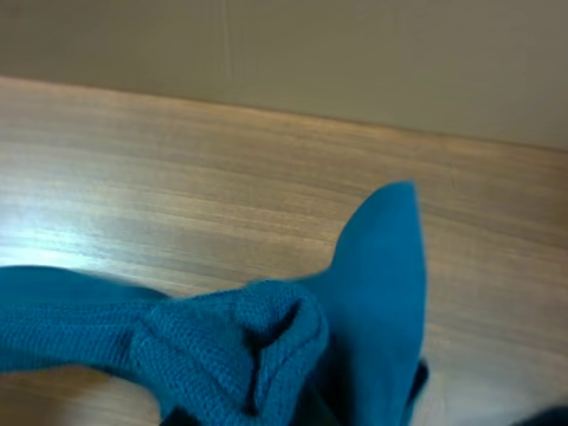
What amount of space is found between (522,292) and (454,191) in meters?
0.134

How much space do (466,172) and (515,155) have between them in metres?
0.068

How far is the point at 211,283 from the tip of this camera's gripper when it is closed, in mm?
346

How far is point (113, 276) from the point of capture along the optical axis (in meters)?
0.426

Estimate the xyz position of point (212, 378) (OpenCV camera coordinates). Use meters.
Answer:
(-0.014, 0.033, 0.076)

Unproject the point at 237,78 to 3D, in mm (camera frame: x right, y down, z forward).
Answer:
(-56, -158, 448)

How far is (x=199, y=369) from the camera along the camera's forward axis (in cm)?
8.1

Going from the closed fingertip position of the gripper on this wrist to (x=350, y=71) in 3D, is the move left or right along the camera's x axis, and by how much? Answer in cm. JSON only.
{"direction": "right", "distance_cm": 7.7}

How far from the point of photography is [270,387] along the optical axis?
67 mm

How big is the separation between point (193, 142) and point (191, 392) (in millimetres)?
443

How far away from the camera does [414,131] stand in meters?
0.504

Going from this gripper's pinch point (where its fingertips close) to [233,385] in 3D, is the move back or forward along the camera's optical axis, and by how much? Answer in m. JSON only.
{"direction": "back", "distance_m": 0.021}

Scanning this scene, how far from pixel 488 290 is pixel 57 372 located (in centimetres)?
47.7

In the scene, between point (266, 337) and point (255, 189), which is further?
point (255, 189)

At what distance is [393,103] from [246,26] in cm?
19.1

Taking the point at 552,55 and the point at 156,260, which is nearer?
the point at 552,55

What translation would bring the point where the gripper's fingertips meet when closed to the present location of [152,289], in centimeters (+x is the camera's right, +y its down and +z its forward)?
(-13.7, 4.9, 31.6)

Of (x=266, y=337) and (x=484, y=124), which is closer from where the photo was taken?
(x=266, y=337)

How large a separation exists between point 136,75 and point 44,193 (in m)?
0.188

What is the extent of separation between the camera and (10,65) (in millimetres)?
486

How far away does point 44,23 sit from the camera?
0.399 metres

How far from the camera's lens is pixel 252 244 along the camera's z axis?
44.7cm

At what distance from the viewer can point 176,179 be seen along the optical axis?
0.470 m

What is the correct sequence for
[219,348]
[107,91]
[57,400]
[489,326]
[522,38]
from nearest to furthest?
[219,348]
[522,38]
[57,400]
[489,326]
[107,91]

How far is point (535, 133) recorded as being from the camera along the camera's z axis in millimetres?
469

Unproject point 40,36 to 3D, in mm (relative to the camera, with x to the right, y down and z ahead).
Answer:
(-281, -205, 419)

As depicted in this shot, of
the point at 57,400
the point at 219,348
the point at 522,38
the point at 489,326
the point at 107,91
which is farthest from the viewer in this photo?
the point at 107,91
